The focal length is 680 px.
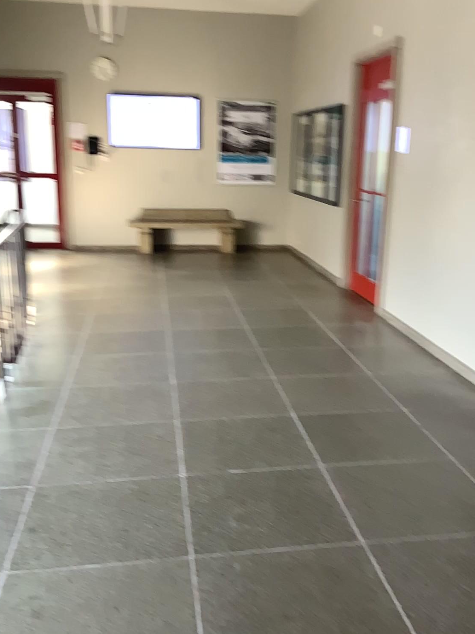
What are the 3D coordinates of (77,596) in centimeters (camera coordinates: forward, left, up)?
(239, 55, -97)

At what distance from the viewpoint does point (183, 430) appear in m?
3.78

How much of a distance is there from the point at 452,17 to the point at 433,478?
10.9 feet

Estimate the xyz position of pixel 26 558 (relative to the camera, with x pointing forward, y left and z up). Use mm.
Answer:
(2621, 801, -917)

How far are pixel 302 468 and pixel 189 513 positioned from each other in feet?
2.19

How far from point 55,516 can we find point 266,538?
0.90m

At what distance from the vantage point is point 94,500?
304 cm

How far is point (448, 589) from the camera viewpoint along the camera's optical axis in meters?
2.42

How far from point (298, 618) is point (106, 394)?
234 centimetres

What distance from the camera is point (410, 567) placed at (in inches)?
100

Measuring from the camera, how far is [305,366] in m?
4.90

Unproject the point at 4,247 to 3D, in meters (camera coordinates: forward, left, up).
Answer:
(4.42, 1.49, 0.44)

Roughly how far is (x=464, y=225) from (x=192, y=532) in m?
2.98

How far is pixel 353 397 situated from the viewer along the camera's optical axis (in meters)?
4.30

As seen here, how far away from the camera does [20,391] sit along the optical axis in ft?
14.3

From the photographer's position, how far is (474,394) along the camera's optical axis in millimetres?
4355

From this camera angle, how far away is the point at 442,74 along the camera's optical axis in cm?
493
